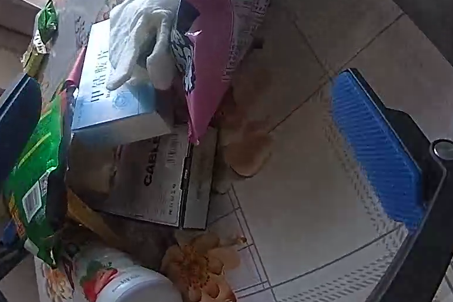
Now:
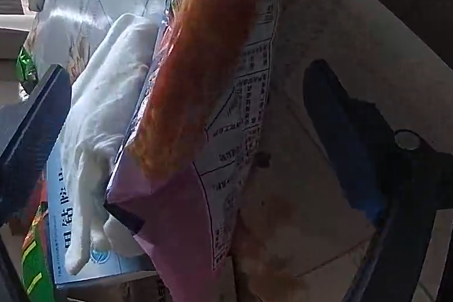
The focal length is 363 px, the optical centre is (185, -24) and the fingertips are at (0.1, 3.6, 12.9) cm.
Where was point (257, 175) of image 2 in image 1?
[252, 55]
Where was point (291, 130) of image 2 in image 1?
[281, 25]
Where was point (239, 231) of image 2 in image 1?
[229, 103]
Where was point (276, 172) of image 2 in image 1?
[265, 53]
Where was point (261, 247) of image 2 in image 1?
[243, 116]
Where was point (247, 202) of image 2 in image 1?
[241, 78]
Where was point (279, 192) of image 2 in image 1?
[265, 67]
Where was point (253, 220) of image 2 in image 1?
[241, 93]
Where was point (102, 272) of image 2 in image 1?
[121, 114]
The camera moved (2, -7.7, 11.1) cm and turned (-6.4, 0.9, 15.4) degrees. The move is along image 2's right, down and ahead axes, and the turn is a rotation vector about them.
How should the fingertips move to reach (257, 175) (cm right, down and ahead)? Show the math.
In image 1: (252, 55)
Lens distortion: too large to triangulate
Depth ≈ 14.6 cm
Right of the camera ≈ 3.3 cm
Down from the camera ≈ 9.1 cm
From the fingertips = (right, down, depth) - fingertips = (3.3, 9.1, 14.6) - (0.1, 3.6, 12.9) = (3.2, 5.5, 1.7) cm
Between the fingers? no
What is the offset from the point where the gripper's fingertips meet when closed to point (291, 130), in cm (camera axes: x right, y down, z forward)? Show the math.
In image 1: (281, 25)
Lens distortion: too large to triangulate
Depth ≈ 13.4 cm
Right of the camera ≈ 4.3 cm
Down from the camera ≈ 6.3 cm
From the fingertips = (right, down, depth) - fingertips = (4.3, 6.3, 13.4) - (0.1, 3.6, 12.9) = (4.2, 2.7, 0.5) cm
Between the fingers? no
